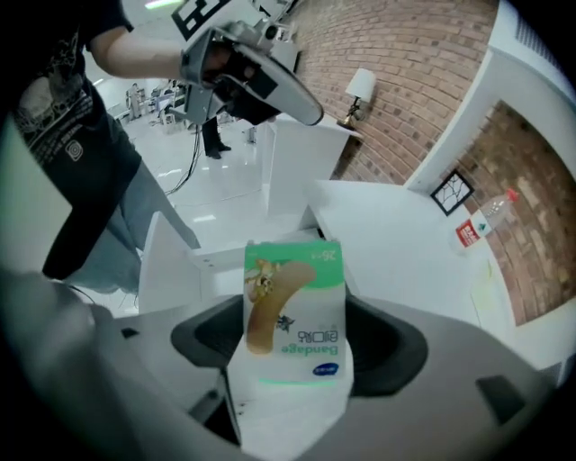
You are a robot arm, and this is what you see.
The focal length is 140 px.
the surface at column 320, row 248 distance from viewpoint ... 4 inches
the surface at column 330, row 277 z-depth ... 3 inches
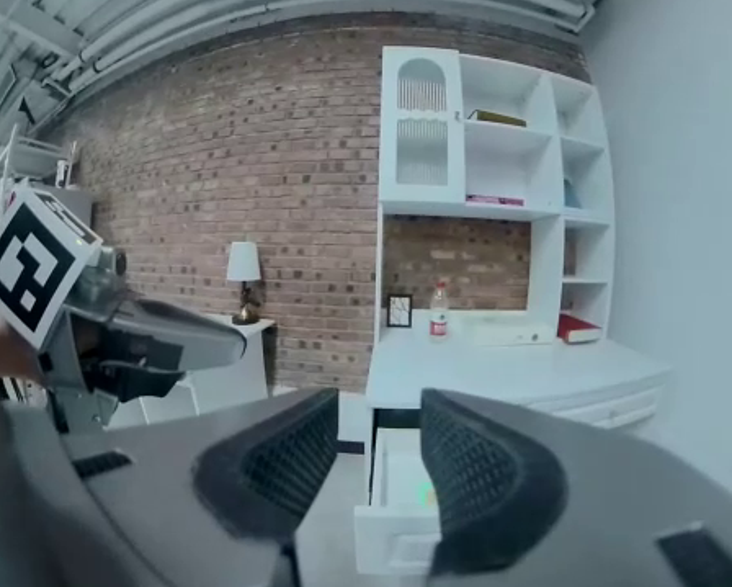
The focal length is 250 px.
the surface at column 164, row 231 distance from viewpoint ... 49 inches
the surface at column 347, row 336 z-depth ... 48 inches
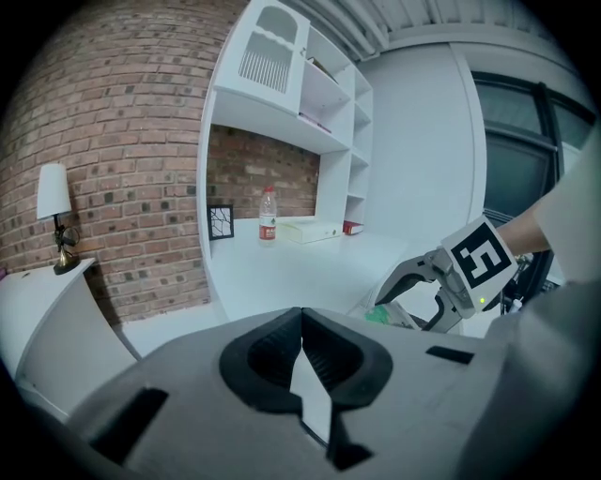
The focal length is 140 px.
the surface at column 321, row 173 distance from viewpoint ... 35 inches
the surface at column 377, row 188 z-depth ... 36 inches
